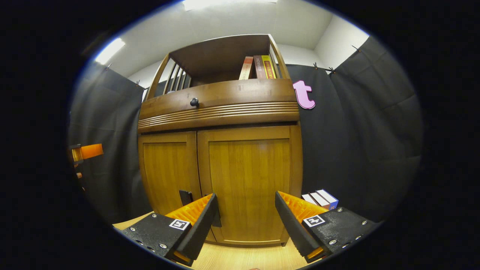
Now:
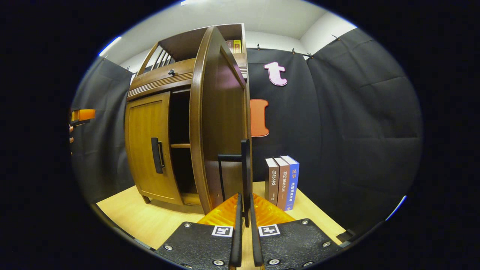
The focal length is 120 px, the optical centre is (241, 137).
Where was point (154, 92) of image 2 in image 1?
[174, 129]
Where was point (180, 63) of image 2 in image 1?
[205, 89]
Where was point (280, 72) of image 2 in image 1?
[307, 92]
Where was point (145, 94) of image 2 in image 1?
[161, 130]
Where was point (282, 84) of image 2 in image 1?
[310, 106]
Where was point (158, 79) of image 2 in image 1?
[177, 110]
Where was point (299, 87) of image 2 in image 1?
[327, 110]
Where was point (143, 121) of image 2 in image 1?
[162, 164]
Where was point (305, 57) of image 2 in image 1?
[327, 73]
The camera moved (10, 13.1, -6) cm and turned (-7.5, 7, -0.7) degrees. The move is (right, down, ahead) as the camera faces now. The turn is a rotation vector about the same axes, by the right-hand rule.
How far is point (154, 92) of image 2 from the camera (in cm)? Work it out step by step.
Same point in image 1: (174, 129)
Lens distortion: too large to triangulate
Depth by eye ≈ 35.0 cm
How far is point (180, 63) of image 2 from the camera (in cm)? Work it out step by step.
Same point in image 1: (205, 89)
Lens distortion: too large to triangulate
Depth by eye ≈ 35.4 cm
